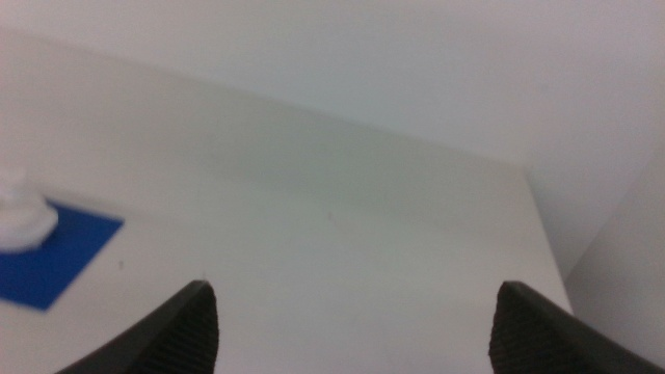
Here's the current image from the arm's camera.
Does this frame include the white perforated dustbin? no
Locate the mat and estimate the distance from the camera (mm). x=47, y=260, 341 mm
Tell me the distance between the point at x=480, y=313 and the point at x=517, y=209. Somewhere around 191 mm.
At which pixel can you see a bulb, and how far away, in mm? The camera can't see the bulb from here.
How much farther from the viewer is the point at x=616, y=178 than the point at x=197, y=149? Just about 122 mm.
